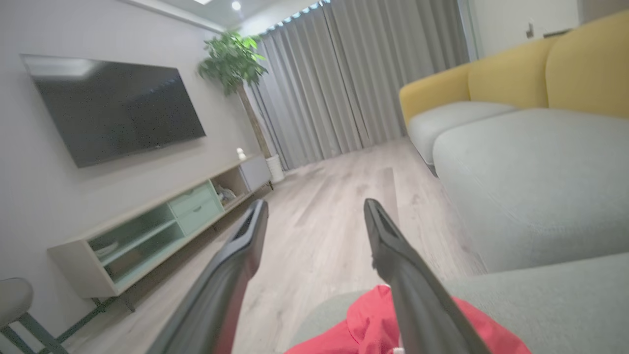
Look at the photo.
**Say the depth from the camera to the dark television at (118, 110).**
The dark television at (118, 110) has a depth from the camera of 1.73 meters.

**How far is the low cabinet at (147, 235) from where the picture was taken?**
From where the picture was taken, the low cabinet at (147, 235) is about 1.54 meters away.

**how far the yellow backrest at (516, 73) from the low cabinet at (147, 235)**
The actual distance between the yellow backrest at (516, 73) and the low cabinet at (147, 235) is close to 2.56 meters.

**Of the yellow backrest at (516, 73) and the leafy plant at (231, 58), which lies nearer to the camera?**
When the yellow backrest at (516, 73) and the leafy plant at (231, 58) are compared by distance to the camera, the closer is the yellow backrest.

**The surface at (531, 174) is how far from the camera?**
Relative to the camera, the surface at (531, 174) sits at a depth of 0.58 meters.

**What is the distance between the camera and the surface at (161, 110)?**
The surface at (161, 110) has a depth from the camera of 2.09 meters.

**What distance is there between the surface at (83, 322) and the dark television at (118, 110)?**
Measured in 3D, the distance from the surface at (83, 322) to the dark television at (118, 110) is 1.44 meters.

